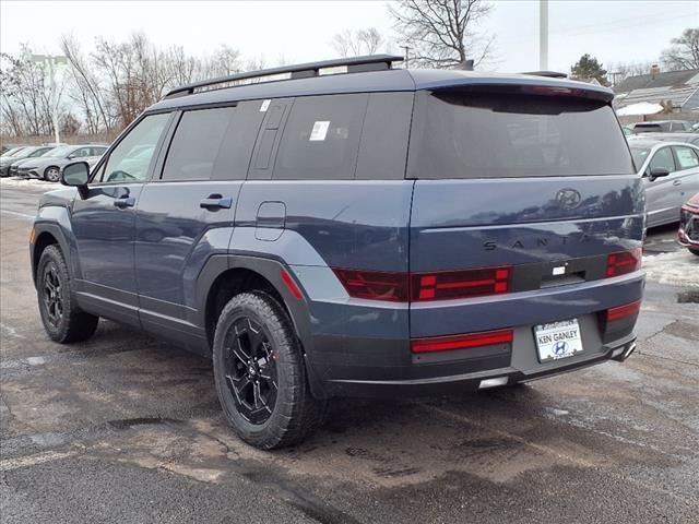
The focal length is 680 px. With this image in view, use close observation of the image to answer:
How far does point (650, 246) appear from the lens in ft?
34.4

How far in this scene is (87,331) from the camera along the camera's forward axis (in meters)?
5.82

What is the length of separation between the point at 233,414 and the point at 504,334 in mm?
1627

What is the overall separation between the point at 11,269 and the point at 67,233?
4891mm

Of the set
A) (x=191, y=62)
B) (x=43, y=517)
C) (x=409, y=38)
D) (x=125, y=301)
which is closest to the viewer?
(x=43, y=517)

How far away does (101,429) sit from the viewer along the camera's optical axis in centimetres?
400

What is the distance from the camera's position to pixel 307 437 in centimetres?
371

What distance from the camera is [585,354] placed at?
138 inches

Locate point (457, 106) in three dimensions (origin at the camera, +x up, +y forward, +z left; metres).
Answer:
(0.72, 3.17, -0.50)

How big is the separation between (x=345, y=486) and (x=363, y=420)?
837 mm

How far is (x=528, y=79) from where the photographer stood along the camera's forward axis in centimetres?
337

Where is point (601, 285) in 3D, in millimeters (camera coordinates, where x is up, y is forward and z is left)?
(-120, 3486, -1287)

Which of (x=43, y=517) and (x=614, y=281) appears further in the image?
(x=614, y=281)

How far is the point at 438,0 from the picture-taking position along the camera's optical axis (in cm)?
3869

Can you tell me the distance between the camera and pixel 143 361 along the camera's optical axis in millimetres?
5336

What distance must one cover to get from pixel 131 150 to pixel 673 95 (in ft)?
209

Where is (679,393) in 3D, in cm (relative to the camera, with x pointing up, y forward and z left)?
(-85, 442, -214)

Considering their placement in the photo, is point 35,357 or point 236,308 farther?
point 35,357

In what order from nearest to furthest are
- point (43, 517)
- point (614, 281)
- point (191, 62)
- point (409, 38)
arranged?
point (43, 517), point (614, 281), point (409, 38), point (191, 62)

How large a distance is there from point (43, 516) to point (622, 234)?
311cm

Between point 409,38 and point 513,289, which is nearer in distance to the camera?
point 513,289

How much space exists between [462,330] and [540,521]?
88 cm

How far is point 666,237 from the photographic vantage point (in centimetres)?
1134
